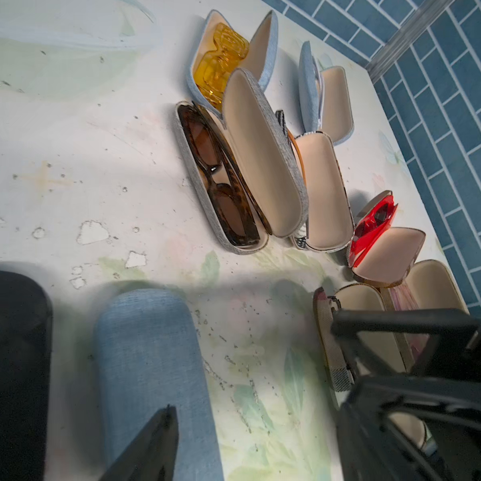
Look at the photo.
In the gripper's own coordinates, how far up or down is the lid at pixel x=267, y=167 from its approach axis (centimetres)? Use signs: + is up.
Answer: 4.2
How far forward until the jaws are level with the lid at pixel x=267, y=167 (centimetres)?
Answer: 19.9
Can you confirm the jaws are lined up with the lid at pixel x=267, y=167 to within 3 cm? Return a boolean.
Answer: False
